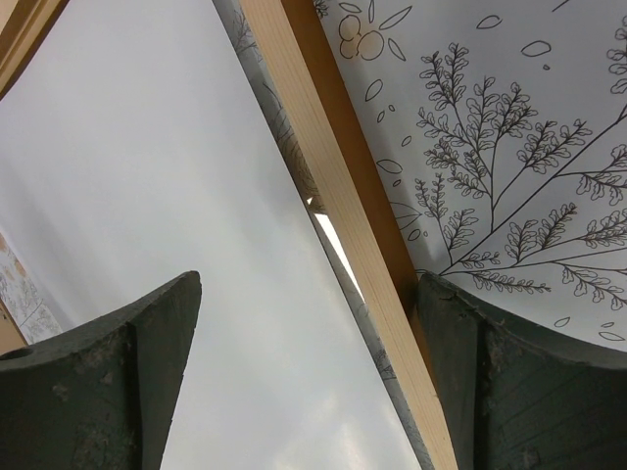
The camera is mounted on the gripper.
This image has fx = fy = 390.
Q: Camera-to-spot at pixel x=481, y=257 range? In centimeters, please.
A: 14.0 cm
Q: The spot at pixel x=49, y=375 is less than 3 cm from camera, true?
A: No
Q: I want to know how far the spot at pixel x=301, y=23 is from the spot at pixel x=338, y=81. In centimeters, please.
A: 2.2 cm
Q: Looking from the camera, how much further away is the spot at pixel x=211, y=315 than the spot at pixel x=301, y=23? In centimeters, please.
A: 12.1 cm
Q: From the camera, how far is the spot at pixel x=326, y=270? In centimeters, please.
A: 18.0 cm
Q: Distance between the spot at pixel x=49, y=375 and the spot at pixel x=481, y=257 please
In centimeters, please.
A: 13.1 cm
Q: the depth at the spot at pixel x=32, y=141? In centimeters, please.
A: 27.2 cm
